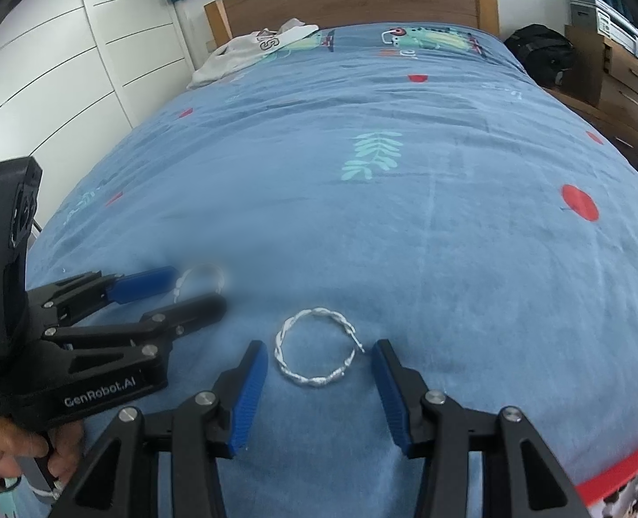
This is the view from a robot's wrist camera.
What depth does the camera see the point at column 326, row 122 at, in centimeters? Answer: 29.4 centimetres
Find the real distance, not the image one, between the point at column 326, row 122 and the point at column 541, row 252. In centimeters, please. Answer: 26.2 centimetres
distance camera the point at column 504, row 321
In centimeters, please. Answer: 11.1 centimetres
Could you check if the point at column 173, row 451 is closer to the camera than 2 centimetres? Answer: no
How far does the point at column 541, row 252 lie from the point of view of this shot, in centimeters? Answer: 13.2 centimetres
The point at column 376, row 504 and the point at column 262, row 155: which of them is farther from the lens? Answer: the point at column 262, row 155
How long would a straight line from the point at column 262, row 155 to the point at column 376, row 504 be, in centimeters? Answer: 29.1 centimetres
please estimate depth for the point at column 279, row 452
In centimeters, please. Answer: 9.4 centimetres
